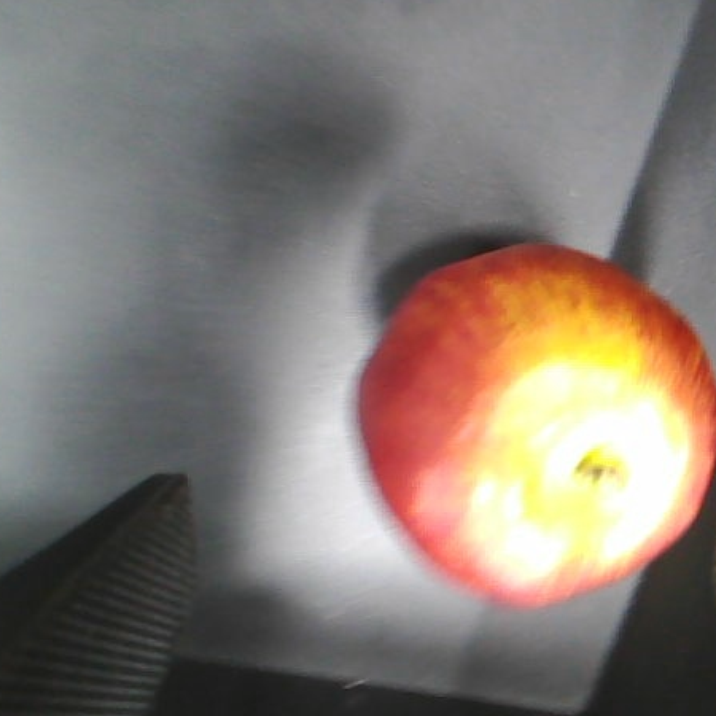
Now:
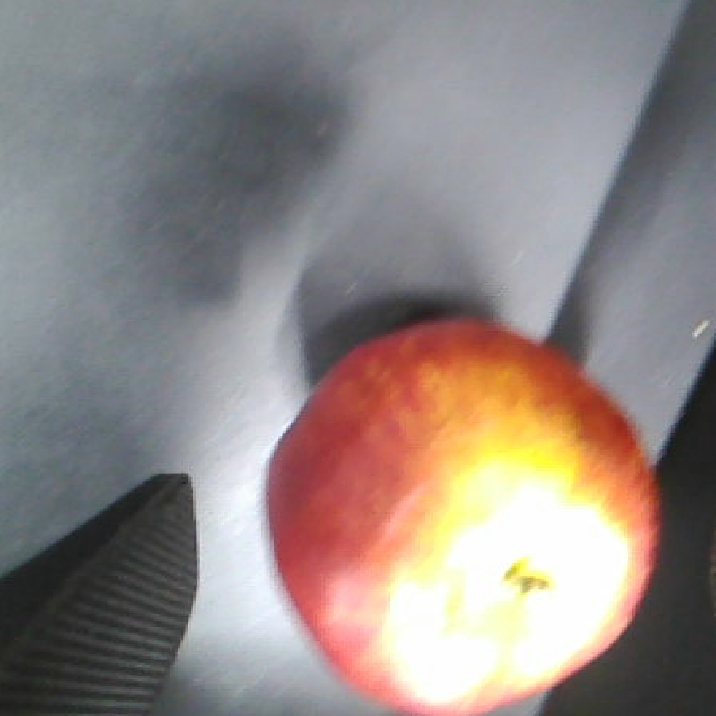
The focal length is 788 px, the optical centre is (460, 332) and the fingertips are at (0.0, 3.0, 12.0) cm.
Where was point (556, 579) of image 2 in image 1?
[624, 466]
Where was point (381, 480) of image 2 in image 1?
[458, 380]
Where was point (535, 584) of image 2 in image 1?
[605, 472]
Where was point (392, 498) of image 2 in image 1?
[468, 396]
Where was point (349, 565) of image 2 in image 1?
[433, 457]
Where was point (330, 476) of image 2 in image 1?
[411, 380]
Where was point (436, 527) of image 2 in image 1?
[511, 420]
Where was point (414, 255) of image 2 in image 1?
[475, 191]
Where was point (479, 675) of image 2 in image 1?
[558, 557]
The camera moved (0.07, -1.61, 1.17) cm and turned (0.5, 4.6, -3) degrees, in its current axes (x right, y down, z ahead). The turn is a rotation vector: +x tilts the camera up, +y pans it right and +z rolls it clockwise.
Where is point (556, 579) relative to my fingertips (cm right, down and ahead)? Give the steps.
Match in image 1: (624, 466)
Lens distortion: small
With the camera's turn undone = (624, 466) rotated by (-0.5, -4.6, 3) degrees = (552, 478)
Disparity in y = 478 − 579 = -101 px
Pixels from centre = 478 − 332 = 146 px
Depth = (focal length × move down − pixels from centre × move ahead) / disparity = (788 × (-1.61) − 146 × 1.17) / (-101) = (-1268.68 − 170.82) / (-101) = -1439.5 / (-101) = 14.3 cm
Right of the camera = (x − centre x) × depth / focal length = (556 − 460) × 14.3 / 788 = 1.7 cm
Down from the camera = (y − centre y) × depth / focal length = (579 − 332) × 14.3 / 788 = 4.5 cm
From the fingertips = (right, down, depth) − fingertips = (1.7, 4.5, 14.3) − (0.0, 3.0, 12.0) = (1.7, 1.5, 2.3) cm
Between the fingers? no
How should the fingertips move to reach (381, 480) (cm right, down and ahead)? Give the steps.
Match in image 1: (458, 380)
Lens distortion: small
With the camera's turn undone = (458, 380) rotated by (-0.5, -4.6, 3) degrees = (392, 385)
Disparity in y = 385 − 480 = -95 px
Pixels from centre = 385 − 332 = 53 px
Depth = (focal length × move down − pixels from centre × move ahead) / disparity = (788 × (-1.61) − 53 × 1.17) / (-95) = (-1268.68 − 62.01) / (-95) = -1330.69 / (-95) = 14.0 cm
Right of the camera = (x − centre x) × depth / focal length = (381 − 460) × 14.0 / 788 = -1.4 cm
Down from the camera = (y − centre y) × depth / focal length = (480 − 332) × 14.0 / 788 = 2.6 cm
From the fingertips = (right, down, depth) − fingertips = (-1.4, 2.6, 14.0) − (0.0, 3.0, 12.0) = (-1.4, -0.4, 2.0) cm
Between the fingers? no
